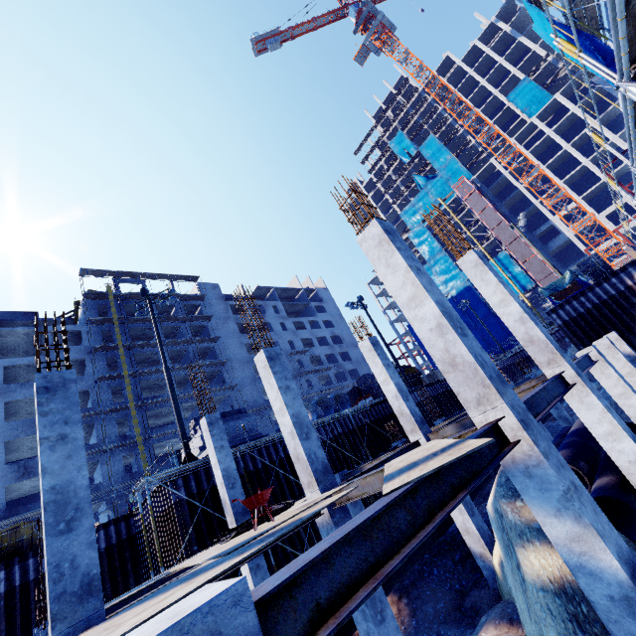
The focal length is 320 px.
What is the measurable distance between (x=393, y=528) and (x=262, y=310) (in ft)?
194

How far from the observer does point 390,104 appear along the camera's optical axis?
7794cm

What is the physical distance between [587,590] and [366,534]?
12.8 feet

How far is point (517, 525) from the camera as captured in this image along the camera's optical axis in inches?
248

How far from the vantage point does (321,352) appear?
202 ft

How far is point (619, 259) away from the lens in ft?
154

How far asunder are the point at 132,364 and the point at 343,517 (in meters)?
40.3

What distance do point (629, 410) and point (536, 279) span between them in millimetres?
49120

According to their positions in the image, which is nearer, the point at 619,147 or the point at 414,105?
the point at 619,147

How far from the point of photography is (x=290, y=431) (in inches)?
334

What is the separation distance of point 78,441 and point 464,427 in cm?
1032

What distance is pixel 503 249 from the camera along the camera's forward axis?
185 feet

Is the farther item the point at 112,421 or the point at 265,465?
the point at 112,421

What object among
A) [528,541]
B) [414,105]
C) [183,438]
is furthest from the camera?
[414,105]

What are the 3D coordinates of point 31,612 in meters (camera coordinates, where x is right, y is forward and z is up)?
(-13.51, 14.98, -13.88)

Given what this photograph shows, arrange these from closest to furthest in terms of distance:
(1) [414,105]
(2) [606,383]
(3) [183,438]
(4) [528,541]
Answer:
(4) [528,541] < (2) [606,383] < (3) [183,438] < (1) [414,105]

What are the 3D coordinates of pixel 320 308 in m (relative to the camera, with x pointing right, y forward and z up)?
(0.56, 72.25, 2.14)

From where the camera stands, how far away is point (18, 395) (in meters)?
32.0

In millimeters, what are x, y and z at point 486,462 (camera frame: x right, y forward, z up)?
(2139, 4039, -1837)

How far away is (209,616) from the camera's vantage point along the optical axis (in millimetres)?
1525

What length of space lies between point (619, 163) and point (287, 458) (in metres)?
66.4

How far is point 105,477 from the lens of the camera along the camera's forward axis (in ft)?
105
